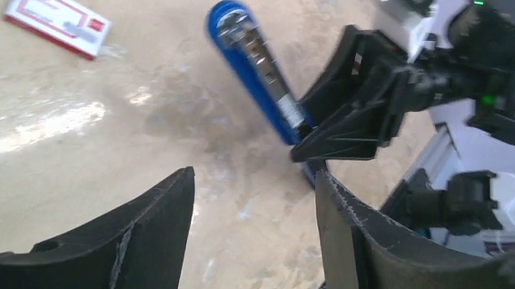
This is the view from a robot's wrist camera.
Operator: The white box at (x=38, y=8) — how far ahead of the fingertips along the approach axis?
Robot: 171 mm from the fingertips.
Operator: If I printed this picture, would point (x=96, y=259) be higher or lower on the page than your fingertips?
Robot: In the picture, point (x=96, y=259) appears lower than the fingertips.
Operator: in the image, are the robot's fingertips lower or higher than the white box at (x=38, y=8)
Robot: The robot's fingertips are lower in the image.
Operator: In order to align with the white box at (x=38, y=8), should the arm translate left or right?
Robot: From what I can see, left.
